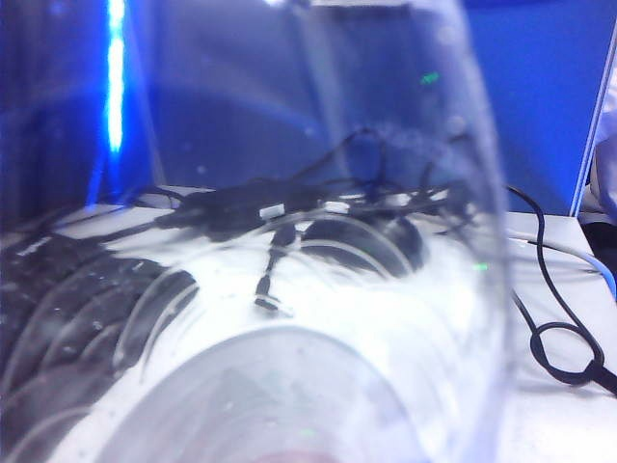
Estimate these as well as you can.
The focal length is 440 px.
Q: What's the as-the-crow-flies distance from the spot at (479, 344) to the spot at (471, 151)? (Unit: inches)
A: About 9.5 in.
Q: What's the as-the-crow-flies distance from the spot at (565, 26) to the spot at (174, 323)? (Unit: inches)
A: About 16.3 in.
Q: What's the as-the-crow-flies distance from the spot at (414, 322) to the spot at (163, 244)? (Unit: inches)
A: About 9.2 in.
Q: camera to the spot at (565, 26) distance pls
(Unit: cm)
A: About 39.3 cm.
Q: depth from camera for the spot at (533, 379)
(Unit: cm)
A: About 28.7 cm.
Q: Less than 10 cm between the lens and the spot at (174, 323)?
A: No.
